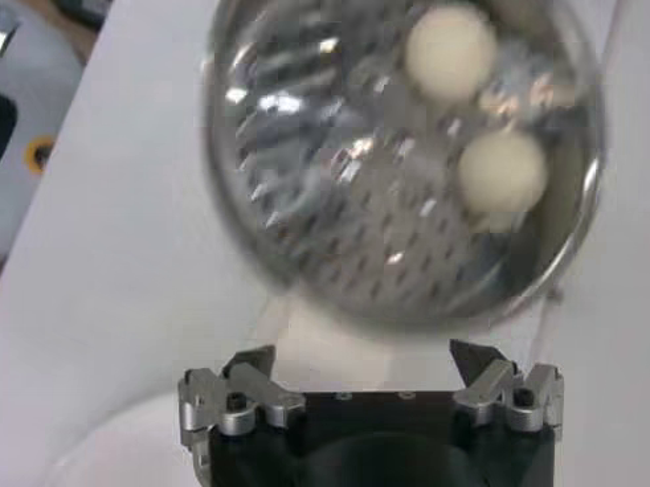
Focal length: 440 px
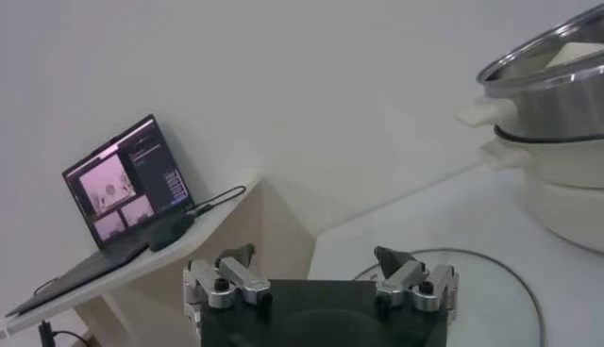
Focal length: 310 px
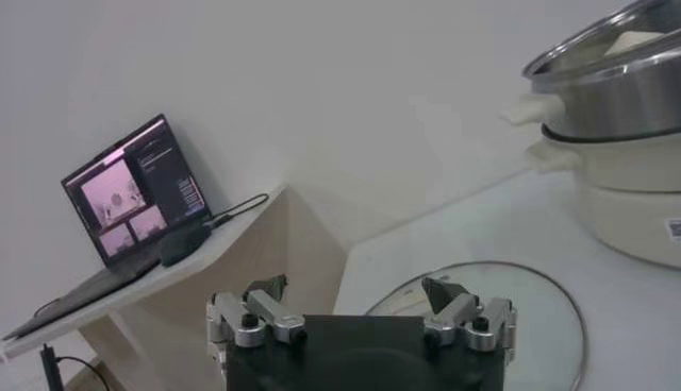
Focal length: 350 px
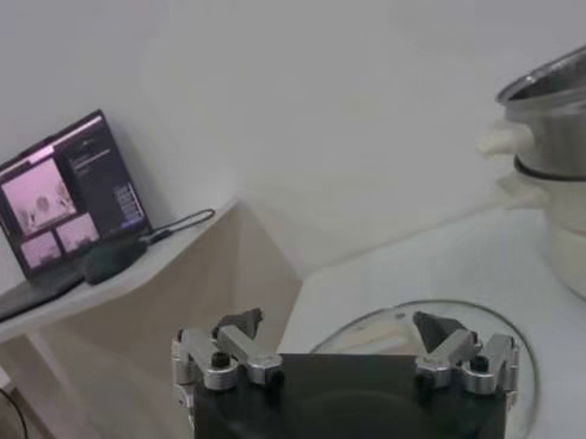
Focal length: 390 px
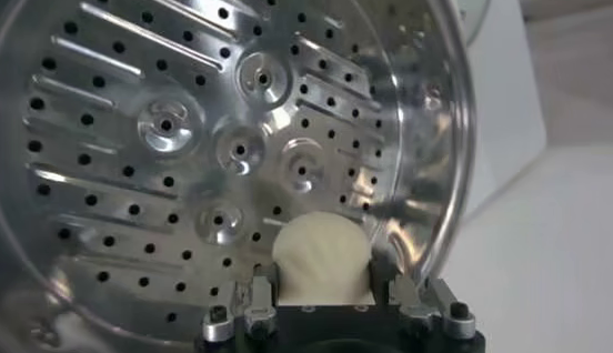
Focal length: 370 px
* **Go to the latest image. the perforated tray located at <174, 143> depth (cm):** 23.4
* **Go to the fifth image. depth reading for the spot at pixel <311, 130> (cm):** 27.5
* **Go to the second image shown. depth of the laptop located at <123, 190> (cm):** 83.5
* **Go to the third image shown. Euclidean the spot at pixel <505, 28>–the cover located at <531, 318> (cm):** 49.6
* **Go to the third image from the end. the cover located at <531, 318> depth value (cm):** 37.9
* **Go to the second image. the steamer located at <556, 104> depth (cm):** 28.9
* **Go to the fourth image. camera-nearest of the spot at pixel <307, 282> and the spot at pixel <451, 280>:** spot at pixel <451, 280>
